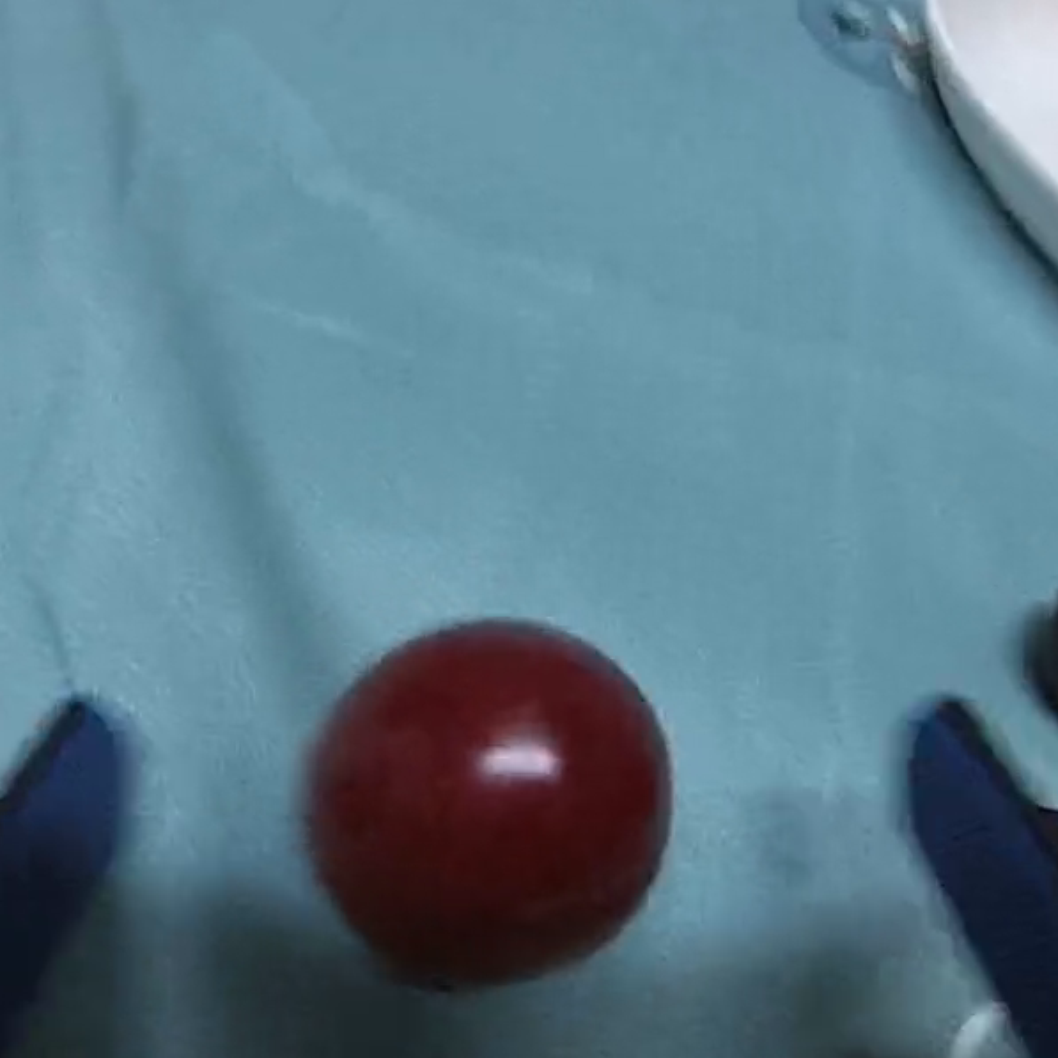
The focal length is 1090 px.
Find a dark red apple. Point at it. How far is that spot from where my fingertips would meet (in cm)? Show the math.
Where the fingertips would meet: pixel (506, 691), depth ~ 13.1 cm
Dark red apple: pixel (486, 791), depth ~ 9.9 cm
Ahead = object depth - fingertip depth = 9.9 - 13.1 = -3.2 cm
Right of the fingertips ~ -0.2 cm
Down from the fingertips ~ 0.2 cm
Straight-line distance = sqrt(ahead**2 + right**2 + down**2) = sqrt((-3.2)**2 + (-0.2)**2 + 0.2**2) = 3.2 cm
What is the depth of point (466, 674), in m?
0.11
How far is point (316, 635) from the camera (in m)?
0.14
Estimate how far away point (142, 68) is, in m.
0.22
